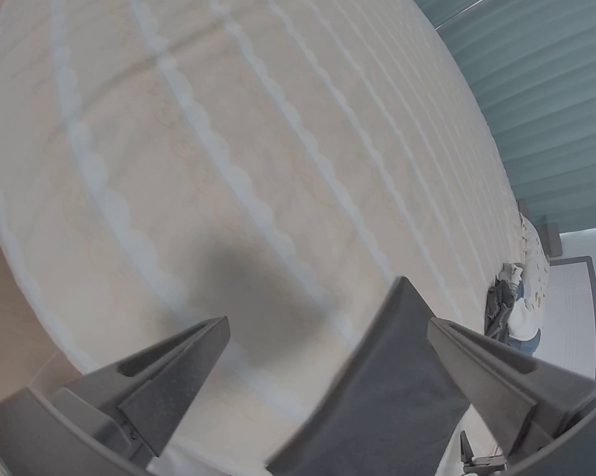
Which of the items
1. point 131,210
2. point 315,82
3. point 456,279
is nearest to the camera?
point 131,210

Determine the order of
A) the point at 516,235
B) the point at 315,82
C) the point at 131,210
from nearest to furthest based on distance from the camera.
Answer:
1. the point at 131,210
2. the point at 315,82
3. the point at 516,235

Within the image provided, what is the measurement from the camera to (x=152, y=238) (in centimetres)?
11.7

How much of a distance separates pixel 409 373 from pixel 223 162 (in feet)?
0.87

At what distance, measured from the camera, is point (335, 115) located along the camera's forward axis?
20.1 cm

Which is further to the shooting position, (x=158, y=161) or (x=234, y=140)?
(x=234, y=140)

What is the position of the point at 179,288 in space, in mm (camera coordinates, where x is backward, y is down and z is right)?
(-122, 31, -71)

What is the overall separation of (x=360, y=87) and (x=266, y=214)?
21.5 centimetres

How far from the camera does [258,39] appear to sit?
0.16 meters

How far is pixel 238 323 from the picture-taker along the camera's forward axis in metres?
0.14

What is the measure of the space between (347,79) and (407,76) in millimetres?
211

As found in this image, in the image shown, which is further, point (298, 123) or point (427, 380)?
point (427, 380)

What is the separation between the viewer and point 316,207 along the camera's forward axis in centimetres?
17.8

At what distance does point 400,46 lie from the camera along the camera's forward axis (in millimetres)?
324

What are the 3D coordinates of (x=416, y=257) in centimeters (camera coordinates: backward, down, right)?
(-24.4, 2.7, 14.5)

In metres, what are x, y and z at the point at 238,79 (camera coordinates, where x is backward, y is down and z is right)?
(-0.151, -0.130, -0.054)

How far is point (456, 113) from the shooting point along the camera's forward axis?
43.8cm

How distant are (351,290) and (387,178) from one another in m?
0.14

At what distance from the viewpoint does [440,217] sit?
29.2 centimetres

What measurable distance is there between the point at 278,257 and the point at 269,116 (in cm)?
11.6

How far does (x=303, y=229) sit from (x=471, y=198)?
1.471ft

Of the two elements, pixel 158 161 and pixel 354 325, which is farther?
pixel 354 325

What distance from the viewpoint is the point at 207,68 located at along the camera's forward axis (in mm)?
138
